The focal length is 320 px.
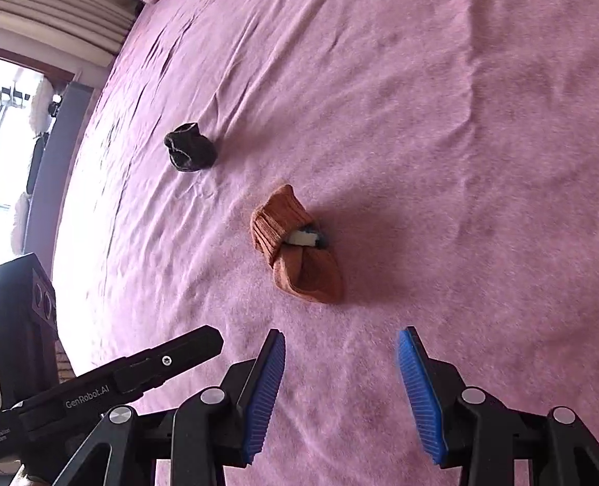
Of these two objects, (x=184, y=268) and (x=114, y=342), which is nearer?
(x=184, y=268)

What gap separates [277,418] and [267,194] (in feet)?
0.652

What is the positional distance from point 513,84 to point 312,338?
0.237 m

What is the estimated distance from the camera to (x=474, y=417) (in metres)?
0.062

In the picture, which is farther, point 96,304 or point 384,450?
point 96,304

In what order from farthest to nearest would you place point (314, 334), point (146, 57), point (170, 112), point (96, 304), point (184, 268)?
point (146, 57) > point (96, 304) > point (170, 112) > point (184, 268) > point (314, 334)

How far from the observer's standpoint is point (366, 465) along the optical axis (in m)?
0.181

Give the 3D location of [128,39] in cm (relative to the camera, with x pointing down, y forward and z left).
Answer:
(-105.2, 122.6, 92.8)

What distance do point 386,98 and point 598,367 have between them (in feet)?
0.784

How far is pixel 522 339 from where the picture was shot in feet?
0.460

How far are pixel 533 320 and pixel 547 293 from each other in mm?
17

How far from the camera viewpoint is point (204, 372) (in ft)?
1.013

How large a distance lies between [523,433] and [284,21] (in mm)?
444

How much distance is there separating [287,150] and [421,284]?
0.172 metres

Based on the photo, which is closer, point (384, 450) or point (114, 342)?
point (384, 450)

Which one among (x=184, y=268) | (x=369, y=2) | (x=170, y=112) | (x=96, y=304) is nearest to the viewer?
(x=369, y=2)

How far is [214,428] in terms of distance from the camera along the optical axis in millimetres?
70

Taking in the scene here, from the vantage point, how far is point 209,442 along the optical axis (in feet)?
0.202

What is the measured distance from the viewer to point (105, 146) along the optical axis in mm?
796

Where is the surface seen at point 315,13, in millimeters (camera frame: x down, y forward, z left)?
(-267, 299, -10)

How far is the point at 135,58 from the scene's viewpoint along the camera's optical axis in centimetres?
92.0

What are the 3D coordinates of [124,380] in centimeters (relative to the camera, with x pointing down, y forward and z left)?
(6.1, 12.0, 8.3)

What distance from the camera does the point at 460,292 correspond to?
0.169m
